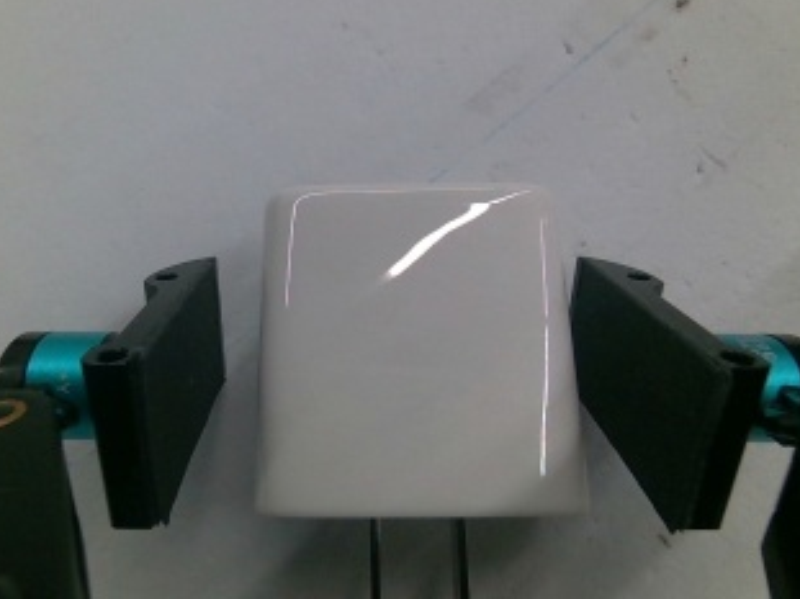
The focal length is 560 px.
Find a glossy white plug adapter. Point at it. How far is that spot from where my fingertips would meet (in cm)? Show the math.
Where the fingertips would meet: pixel (392, 327), depth ≈ 11.4 cm
Glossy white plug adapter: pixel (423, 402), depth ≈ 7.0 cm
Ahead = object depth - fingertip depth = 7.0 - 11.4 = -4.4 cm
Right of the fingertips ≈ 0.0 cm
Down from the fingertips ≈ 0.7 cm
Straight-line distance = √(ahead² + right² + down²) = √((-4.4)² + 0.0² + 0.7²) = 4.5 cm
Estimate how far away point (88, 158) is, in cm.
12.1
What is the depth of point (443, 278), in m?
0.075
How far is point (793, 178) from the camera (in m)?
0.115
